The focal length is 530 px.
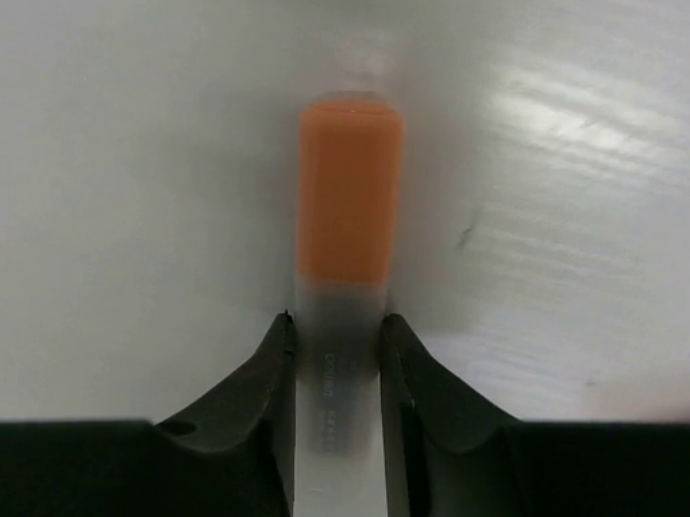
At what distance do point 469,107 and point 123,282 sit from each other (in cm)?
10.8

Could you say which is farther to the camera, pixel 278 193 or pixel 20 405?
pixel 20 405

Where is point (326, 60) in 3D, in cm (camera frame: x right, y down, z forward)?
(-0.5, -4.7, 12.5)

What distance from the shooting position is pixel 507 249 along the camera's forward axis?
0.137m

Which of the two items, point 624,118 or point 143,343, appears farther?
point 143,343

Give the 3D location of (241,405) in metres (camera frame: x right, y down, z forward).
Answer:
(-0.017, 0.023, 0.085)

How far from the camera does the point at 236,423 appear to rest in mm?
76

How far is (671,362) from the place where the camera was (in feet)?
0.470

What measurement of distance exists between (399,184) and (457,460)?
0.090 meters

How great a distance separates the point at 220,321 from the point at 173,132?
0.181 feet

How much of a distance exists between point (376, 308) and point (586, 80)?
0.073 m

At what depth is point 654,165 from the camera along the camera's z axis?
0.125 metres

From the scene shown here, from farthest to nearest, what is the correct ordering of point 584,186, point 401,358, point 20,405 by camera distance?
1. point 20,405
2. point 584,186
3. point 401,358

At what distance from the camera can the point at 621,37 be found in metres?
0.115

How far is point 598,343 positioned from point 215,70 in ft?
0.405

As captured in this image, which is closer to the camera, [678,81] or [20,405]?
[678,81]

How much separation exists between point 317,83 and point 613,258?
0.284 feet

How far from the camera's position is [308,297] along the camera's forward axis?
130 mm

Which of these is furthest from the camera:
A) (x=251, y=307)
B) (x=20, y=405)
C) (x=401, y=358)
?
(x=20, y=405)

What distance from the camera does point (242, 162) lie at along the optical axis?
0.137 metres

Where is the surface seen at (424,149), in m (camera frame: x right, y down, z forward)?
(0.020, -0.027, 0.130)

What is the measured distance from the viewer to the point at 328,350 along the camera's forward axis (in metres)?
0.135

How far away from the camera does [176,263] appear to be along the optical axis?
0.151m
